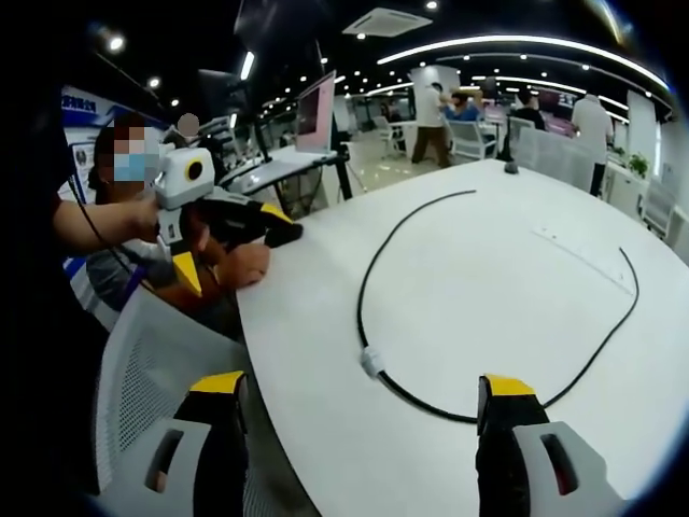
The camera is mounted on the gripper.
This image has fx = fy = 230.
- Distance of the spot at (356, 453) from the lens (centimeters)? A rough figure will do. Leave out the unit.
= 16
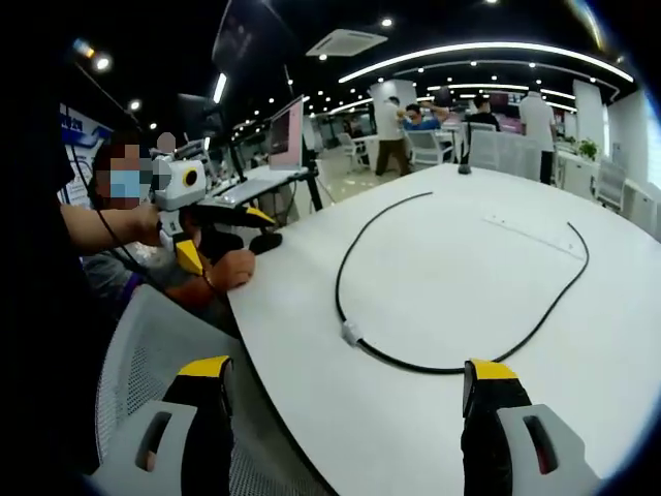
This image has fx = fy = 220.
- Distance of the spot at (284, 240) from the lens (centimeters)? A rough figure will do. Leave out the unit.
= 57
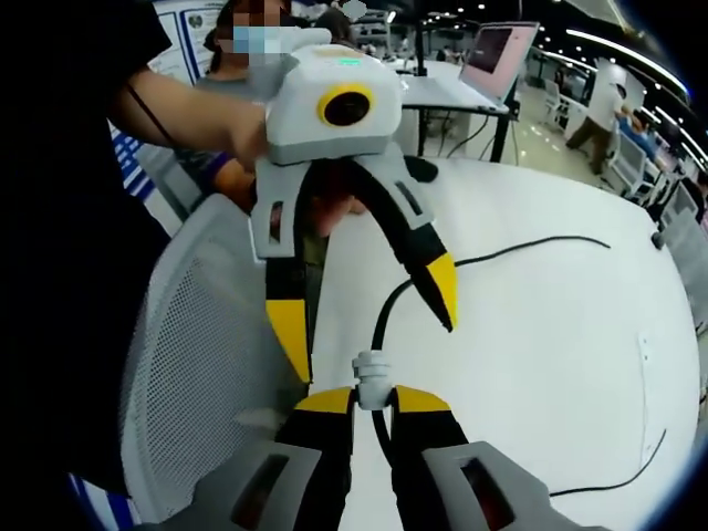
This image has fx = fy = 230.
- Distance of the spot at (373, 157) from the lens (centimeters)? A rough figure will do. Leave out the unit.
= 14
